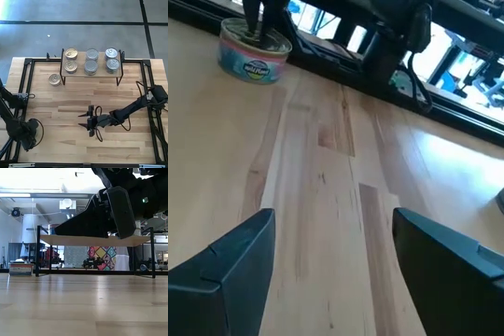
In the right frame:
Where does the blue-green label at <254, 57> sit relative to the end effector, in its frame, along all three axes?
The blue-green label at <254, 57> is 0.074 meters left, 0.053 meters up and 0.271 meters forward.
